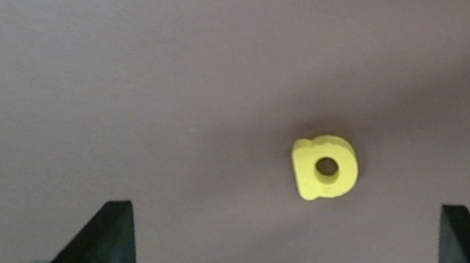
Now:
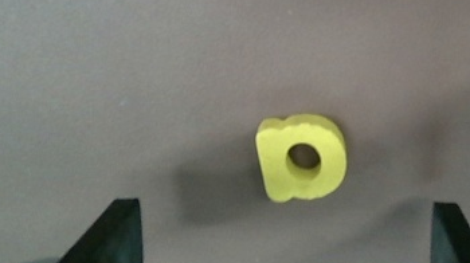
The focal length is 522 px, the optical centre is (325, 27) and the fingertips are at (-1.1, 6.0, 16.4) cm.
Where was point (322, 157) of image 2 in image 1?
[340, 166]
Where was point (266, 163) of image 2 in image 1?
[299, 172]
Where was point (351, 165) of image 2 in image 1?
[360, 172]
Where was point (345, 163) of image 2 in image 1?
[357, 170]
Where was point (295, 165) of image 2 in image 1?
[320, 173]
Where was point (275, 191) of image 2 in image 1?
[306, 192]
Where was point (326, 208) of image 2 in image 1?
[343, 203]
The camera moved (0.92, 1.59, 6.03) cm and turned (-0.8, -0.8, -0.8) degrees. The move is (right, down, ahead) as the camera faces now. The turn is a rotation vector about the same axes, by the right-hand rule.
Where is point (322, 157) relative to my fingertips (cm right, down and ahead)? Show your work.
In image 1: (340, 166)
Lens distortion: small
With the camera's turn undone = (340, 166) rotated by (0.8, 0.8, 0.8) degrees = (345, 159)
Disparity in x = 345 − 322 = 23 px
Pixels from centre = 345 − 325 = 20 px
Depth = (focal length × move right − pixels from centre × move ahead) / disparity = (522 × 0.92 − 20 × 6.03) / 23 = (480.24 − 120.6) / 23 = 359.64 / 23 = 15.6 cm
Right of the camera = (x − centre x) × depth / focal length = (322 − 325) × 15.6 / 522 = -0.1 cm
Down from the camera = (y − centre y) × depth / focal length = (157 − 27) × 15.6 / 522 = 3.9 cm
Offset = (right, down, depth) − fingertips = (-0.1, 3.9, 15.6) − (-1.1, 6.0, 16.4) = (1.0, -2.1, -0.8) cm
Is that point where the fingertips would close? no
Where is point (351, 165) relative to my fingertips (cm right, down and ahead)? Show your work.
In image 1: (360, 172)
Lens distortion: small, but the point shifts too little to triangulate reliably
Depth ≈ 15.7 cm
Right of the camera = (x − centre x) × depth / focal length = (351 − 325) × 15.7 / 522 = 0.8 cm
Down from the camera = (y − centre y) × depth / focal length = (165 − 27) × 15.7 / 522 = 4.2 cm
Offset = (right, down, depth) − fingertips = (0.8, 4.2, 15.7) − (-1.1, 6.0, 16.4) = (1.9, -1.8, -0.7) cm
Is that point where the fingertips would close? no
